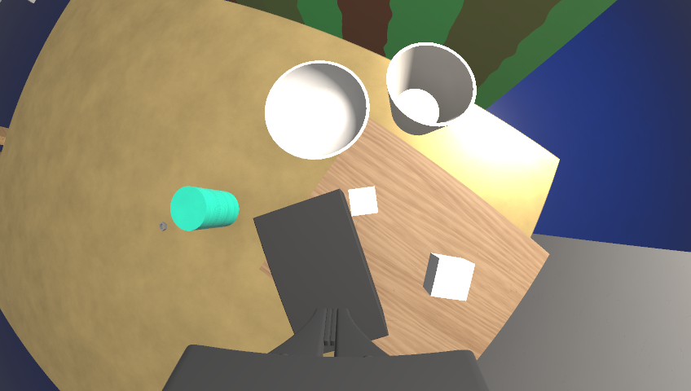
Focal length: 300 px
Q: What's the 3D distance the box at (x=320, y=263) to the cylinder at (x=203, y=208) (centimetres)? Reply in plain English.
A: Measured point to point, the box at (x=320, y=263) and the cylinder at (x=203, y=208) are 11 centimeters apart.
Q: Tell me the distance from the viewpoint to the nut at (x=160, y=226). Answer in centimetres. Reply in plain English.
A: The distance between the camera and the nut at (x=160, y=226) comes out to 32 centimeters.
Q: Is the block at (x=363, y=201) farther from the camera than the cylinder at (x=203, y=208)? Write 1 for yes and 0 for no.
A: 1
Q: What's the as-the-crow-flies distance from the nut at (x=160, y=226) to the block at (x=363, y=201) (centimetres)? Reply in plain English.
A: The actual distance between the nut at (x=160, y=226) and the block at (x=363, y=201) is close to 25 centimeters.
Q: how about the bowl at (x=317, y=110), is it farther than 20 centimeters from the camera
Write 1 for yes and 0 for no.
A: 1
